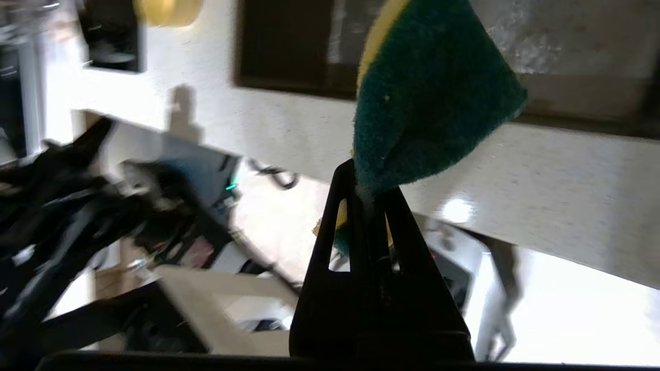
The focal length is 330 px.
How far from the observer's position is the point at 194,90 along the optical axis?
0.539 m

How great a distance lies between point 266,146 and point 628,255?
1.255 ft

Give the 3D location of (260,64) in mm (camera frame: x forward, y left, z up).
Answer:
(538, 112, 202)

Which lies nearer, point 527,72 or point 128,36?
point 527,72

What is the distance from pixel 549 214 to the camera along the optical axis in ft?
0.854

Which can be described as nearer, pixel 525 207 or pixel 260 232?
pixel 525 207

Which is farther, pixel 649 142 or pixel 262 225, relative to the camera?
pixel 262 225

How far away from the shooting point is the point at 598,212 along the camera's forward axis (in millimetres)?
241

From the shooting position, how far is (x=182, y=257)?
1.991 ft

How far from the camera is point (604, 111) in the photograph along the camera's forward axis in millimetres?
391

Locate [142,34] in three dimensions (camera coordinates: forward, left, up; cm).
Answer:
(62.8, 35.6, 29.4)

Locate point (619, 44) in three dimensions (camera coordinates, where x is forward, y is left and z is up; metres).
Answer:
(0.379, -0.337, 0.167)

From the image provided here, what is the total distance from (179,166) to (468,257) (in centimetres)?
190.7

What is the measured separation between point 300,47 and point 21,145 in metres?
1.117

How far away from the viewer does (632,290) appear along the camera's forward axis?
84.3 centimetres

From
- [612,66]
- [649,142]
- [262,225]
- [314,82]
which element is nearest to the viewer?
[649,142]

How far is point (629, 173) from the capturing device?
8.97 inches

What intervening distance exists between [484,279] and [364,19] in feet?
2.329

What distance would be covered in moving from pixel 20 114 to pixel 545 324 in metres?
1.751

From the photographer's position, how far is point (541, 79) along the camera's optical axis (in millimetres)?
428

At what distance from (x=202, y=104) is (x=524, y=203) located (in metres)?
0.466

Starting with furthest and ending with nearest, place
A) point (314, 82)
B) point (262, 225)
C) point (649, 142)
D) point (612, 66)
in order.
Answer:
point (262, 225) > point (314, 82) > point (612, 66) > point (649, 142)

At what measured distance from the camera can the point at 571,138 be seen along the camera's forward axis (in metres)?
0.245
